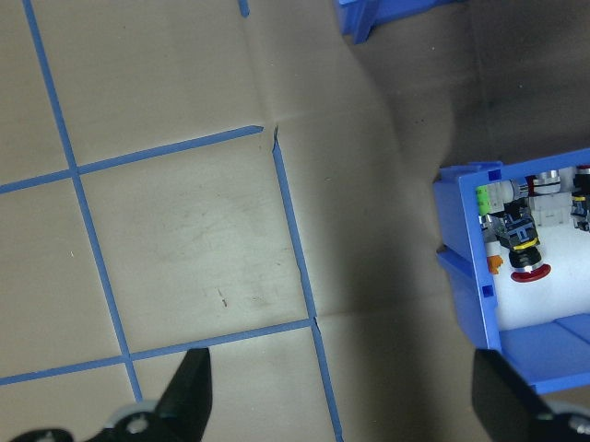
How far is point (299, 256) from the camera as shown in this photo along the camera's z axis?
1.646 ft

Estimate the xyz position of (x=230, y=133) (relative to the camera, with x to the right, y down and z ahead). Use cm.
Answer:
(-7.8, -10.0, 48.7)

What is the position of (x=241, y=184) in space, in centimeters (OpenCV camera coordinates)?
(-6.7, -4.3, 49.4)

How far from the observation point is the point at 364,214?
491mm

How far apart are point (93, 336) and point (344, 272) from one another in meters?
0.320

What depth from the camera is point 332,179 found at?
1.601ft

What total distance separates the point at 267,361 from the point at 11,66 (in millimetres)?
458

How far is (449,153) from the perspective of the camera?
0.478m

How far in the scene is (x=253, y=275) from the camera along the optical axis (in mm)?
508

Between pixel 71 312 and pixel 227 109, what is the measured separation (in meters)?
0.315

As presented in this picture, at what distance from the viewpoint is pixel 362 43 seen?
1.531 ft

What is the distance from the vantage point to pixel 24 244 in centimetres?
51.7

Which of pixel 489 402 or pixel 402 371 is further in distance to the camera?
pixel 402 371

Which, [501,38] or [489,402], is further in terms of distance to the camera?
[501,38]

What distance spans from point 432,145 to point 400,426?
34.1 centimetres

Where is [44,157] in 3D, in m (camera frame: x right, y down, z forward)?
(-0.299, -0.076, 0.502)

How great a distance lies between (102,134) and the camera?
49.5 centimetres

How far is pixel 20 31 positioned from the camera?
0.484 metres

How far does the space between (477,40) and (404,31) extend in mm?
79

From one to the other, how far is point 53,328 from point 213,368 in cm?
20.7

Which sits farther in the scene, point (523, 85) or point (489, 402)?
point (523, 85)
